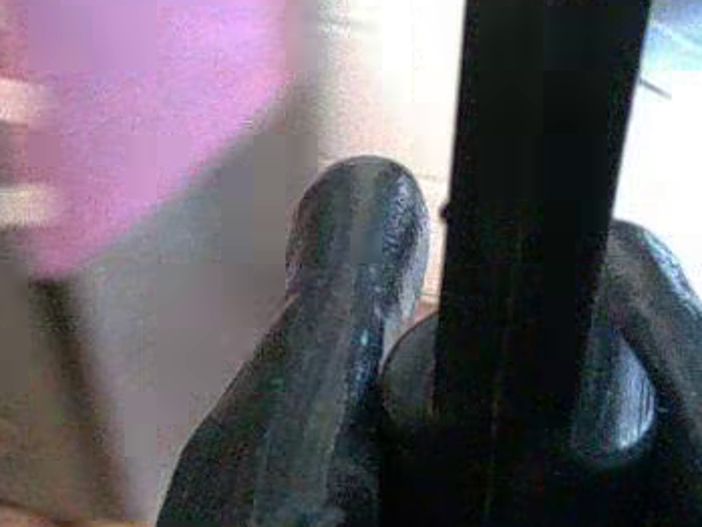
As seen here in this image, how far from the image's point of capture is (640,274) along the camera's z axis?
0.250 feet

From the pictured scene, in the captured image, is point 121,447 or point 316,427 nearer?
point 316,427

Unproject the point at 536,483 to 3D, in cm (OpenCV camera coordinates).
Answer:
(1.4, 1.6, 6.0)

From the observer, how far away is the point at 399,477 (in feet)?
0.212

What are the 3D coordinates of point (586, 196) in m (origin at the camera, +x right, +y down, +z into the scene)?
(0.016, -0.005, 0.054)

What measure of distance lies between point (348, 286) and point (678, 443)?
0.030 metres

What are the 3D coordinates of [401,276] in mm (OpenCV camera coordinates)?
(5, 1, 77)

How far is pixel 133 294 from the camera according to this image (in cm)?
85.7

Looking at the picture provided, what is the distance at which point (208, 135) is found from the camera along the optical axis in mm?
902

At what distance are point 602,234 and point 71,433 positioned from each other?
0.937 meters

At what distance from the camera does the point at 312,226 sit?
0.288ft

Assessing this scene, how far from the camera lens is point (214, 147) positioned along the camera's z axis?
3.017ft

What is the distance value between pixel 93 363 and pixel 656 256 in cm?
82.8

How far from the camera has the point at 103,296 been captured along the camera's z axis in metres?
0.819

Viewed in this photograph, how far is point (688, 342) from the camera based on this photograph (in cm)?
6.7

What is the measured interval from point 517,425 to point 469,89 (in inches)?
0.94

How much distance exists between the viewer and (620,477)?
0.060 m

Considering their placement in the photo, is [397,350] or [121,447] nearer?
[397,350]
